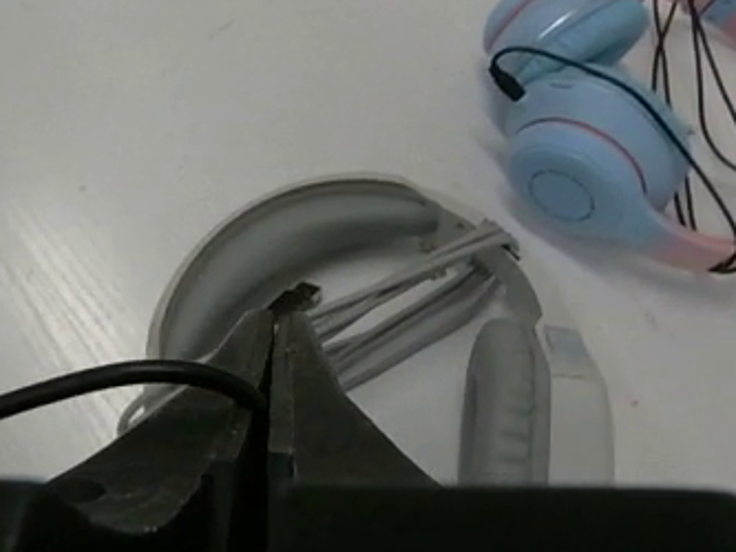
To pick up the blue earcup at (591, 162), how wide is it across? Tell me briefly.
The width of the blue earcup at (591, 162) is 85 millimetres.
